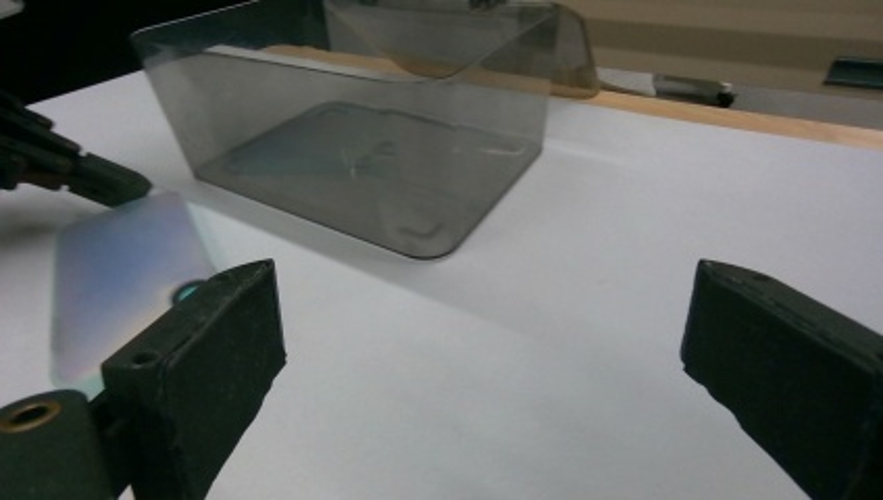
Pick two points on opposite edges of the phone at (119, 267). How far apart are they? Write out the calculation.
Actual size ≈ 10.1 cm
Edges: (53, 325), (189, 208)
Apparent size = √((189 − 53)² + (325 − 208)²) = 179 px
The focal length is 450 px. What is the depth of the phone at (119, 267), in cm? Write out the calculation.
Distance from the camera = focal length × actual size / apparent size = 450 × 10.1 / 179 = 25.4 cm
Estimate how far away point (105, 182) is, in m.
0.29
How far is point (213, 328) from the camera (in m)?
0.07
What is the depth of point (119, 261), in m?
0.26
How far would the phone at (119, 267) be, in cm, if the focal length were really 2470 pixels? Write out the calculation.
Distance from the camera = focal length × actual size / apparent size = 2470 × 10.1 / 179 = 139.4 cm
